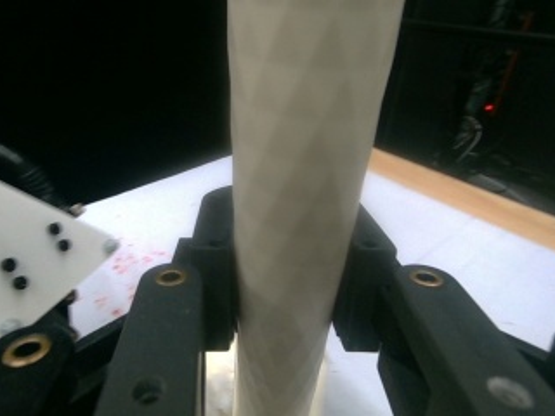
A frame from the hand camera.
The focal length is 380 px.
Which one is closer to the lens, the point at [318, 351] or the point at [165, 373], in this image?
In the depth comparison of the point at [318, 351] and the point at [165, 373], the closer one is the point at [165, 373].
Compute the depth of the point at [458, 262] in camera coordinates. A rough figure will do.
Relative to the camera, the point at [458, 262] sits at a depth of 338 millimeters.
How far into the scene is the point at [477, 82], counting from the camera? A rough figure will do.
The point at [477, 82] is at a depth of 1706 millimeters.
Please tell me the depth of the point at [474, 52] as seen from the camera. A rough figure will do.
The point at [474, 52] has a depth from the camera of 1659 millimeters.
The point at [89, 364]: more than 100 millimeters from the lens or not? Return a boolean.
false
how far away is the point at [533, 193] from the camera in this shot
A rough figure will do.
From the lens, the point at [533, 193] is about 1725 millimeters away.
What's the as-the-crow-flies distance from the point at [165, 373] to the point at [533, 193]? A rough figure will do.
The 3D distance between the point at [165, 373] and the point at [533, 193] comes to 2017 millimeters.
Kindly provide the distance between the point at [477, 82] and the point at [318, 351]. A rough figure will do.
Going straight from the point at [477, 82] to the point at [318, 351] covers 1919 millimeters.
